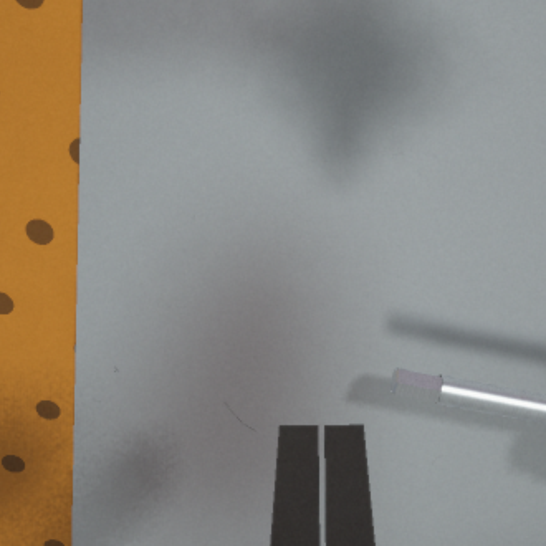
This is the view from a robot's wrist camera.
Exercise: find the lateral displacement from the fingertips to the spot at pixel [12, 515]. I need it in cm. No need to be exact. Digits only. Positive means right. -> -9
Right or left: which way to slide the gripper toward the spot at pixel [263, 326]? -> left
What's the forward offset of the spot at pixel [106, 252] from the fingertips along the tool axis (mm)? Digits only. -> 68
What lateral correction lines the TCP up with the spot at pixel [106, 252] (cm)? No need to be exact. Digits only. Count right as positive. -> -5
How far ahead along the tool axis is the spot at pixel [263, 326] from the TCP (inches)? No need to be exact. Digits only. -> 3
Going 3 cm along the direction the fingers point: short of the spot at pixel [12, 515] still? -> Yes.
